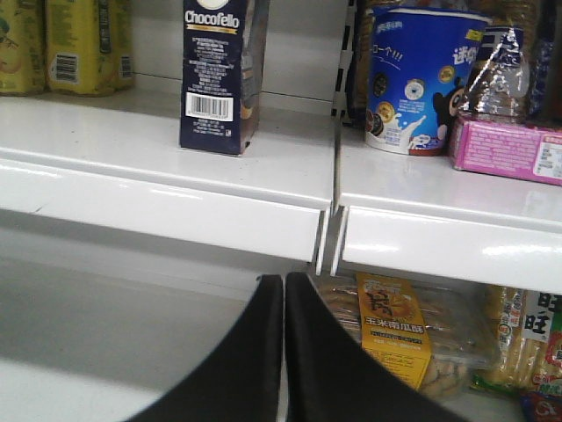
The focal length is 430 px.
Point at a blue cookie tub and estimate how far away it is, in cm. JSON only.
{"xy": [421, 79], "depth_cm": 33.0}
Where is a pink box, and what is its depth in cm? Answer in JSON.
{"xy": [509, 145], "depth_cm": 29.5}
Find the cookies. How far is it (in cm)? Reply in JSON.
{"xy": [218, 74], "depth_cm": 27.5}
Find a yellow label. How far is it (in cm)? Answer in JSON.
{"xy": [395, 330], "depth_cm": 48.0}
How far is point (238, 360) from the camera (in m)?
0.07
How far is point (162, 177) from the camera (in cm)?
24.3
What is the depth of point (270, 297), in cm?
9.9
